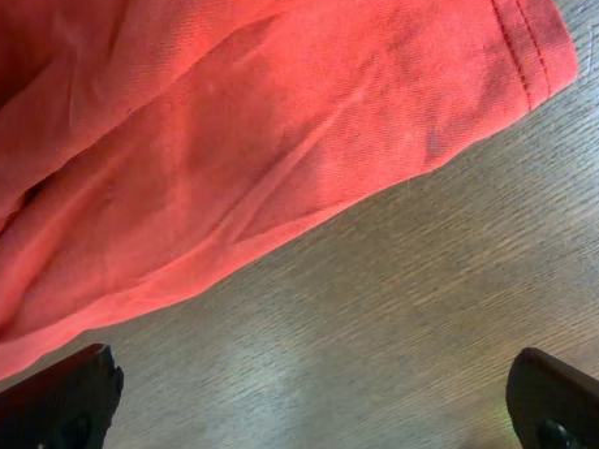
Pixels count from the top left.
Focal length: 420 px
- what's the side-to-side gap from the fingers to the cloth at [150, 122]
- Something like 5.5 centimeters to the left.
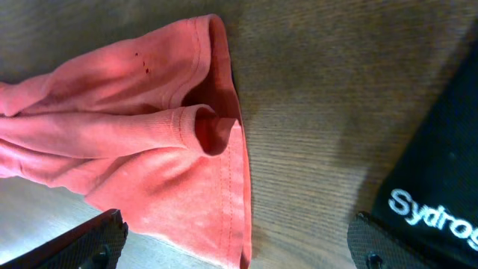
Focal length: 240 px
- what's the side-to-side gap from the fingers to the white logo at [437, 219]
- Something like 8.0 centimeters to the right.
